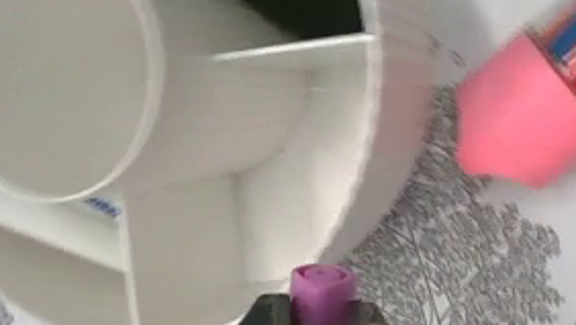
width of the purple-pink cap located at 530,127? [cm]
4.1
